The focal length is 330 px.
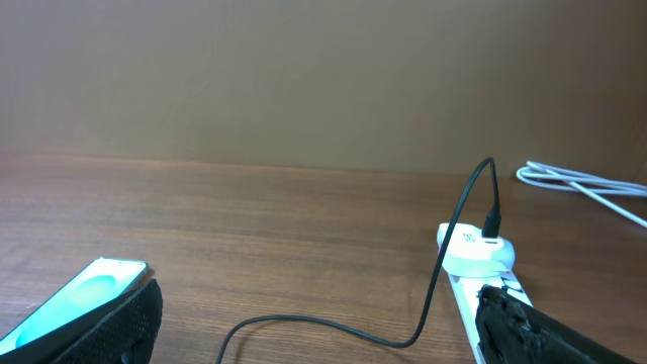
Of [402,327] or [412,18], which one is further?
[412,18]

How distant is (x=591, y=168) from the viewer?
1.962ft

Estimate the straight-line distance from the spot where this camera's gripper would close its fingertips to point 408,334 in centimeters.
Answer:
24.6

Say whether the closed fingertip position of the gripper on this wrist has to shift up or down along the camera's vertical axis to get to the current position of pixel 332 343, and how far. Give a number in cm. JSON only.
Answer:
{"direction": "down", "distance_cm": 11.0}

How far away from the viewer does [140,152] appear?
2.178 feet

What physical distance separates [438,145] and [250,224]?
37.1 cm

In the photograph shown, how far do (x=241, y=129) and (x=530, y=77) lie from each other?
1.678ft

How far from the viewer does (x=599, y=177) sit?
60.3 centimetres

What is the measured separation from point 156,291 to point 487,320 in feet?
0.305

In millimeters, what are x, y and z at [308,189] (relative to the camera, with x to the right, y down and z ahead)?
(-19, 14, 558)

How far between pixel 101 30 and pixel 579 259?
0.804m

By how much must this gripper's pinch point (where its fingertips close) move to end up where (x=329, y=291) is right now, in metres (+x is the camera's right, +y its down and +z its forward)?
(0.010, 0.082, 0.253)

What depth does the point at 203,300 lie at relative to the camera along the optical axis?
1.094 feet

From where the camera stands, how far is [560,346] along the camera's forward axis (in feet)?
0.208

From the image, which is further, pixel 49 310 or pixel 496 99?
pixel 496 99

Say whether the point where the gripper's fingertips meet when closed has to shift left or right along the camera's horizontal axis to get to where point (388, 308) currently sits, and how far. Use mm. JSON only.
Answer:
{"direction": "right", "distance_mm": 69}

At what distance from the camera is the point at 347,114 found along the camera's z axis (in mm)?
594

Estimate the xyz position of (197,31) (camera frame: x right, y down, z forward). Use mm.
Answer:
(-207, -253, 552)

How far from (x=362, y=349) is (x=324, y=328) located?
0.132 feet

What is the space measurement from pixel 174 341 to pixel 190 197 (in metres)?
0.274

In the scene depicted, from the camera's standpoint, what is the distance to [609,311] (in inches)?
12.90

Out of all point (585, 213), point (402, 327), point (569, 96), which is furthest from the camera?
point (569, 96)

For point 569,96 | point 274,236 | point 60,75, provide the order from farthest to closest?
point 60,75 → point 569,96 → point 274,236

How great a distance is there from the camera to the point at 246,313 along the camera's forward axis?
32.0 cm

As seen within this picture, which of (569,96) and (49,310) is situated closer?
(49,310)

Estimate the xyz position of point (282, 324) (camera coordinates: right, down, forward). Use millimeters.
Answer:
(-36, 135, 309)

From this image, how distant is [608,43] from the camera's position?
19.93 inches
